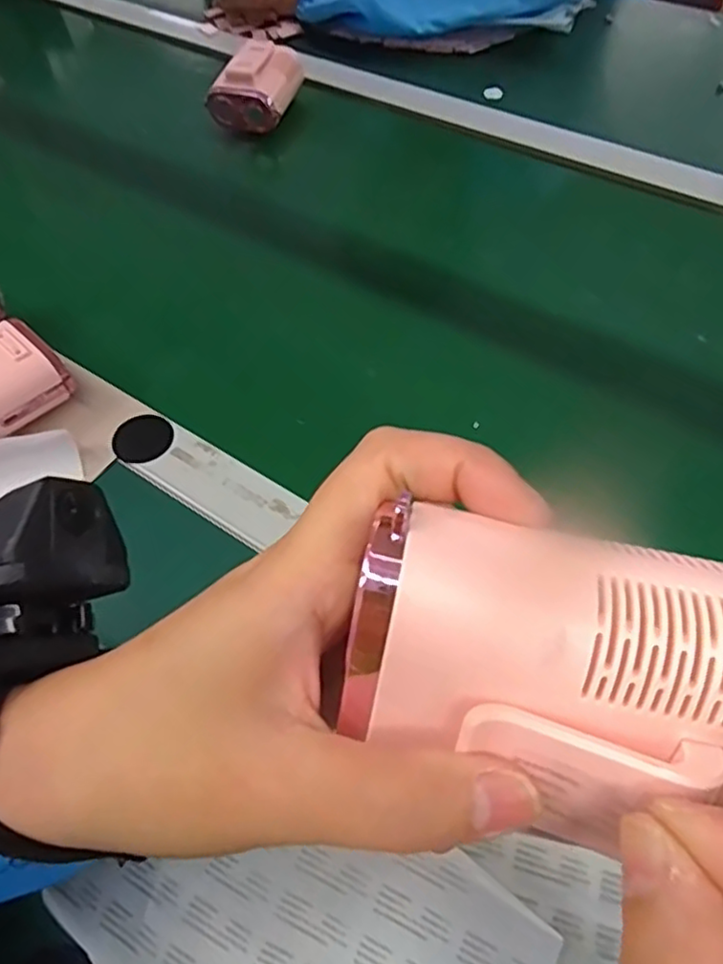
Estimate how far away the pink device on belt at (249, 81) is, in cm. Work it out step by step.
Endpoints: (284, 46), (231, 131)
Real span ~ 9.6 cm
Span in pixels = sqrt((284 - 231)**2 + (131 - 46)**2) = 100 px
Focal length ~ 660 px
Distance = focal length * real span / span in pixels = 660 * 9.6 / 100 = 63.4 cm
